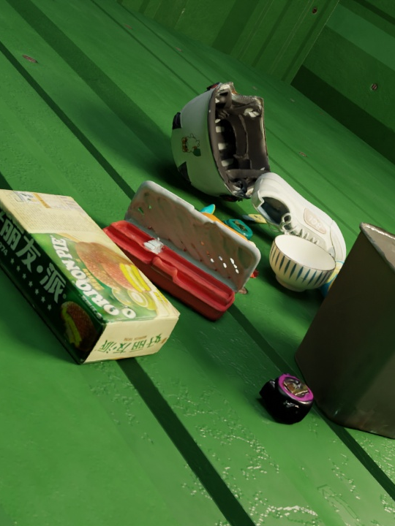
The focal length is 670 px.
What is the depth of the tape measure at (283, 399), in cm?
80.6
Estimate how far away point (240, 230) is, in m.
1.217
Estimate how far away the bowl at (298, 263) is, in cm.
116.2
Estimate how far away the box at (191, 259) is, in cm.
92.4
